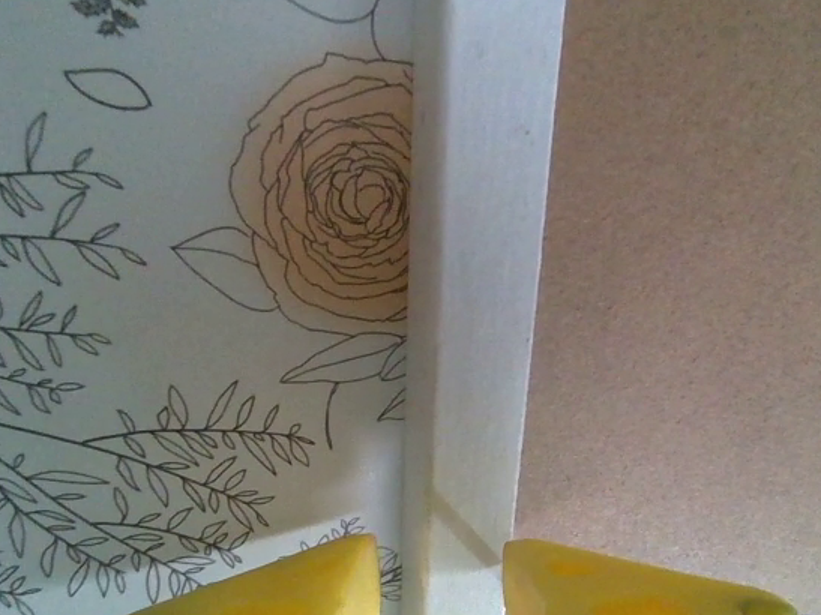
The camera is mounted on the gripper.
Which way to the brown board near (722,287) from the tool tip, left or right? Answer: right
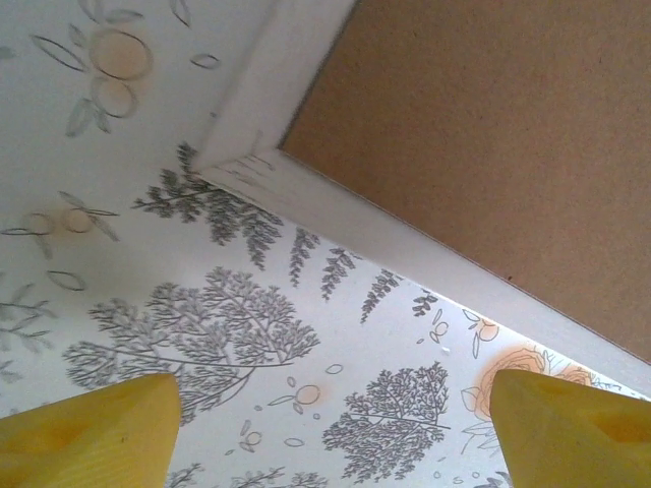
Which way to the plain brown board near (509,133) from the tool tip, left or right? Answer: right
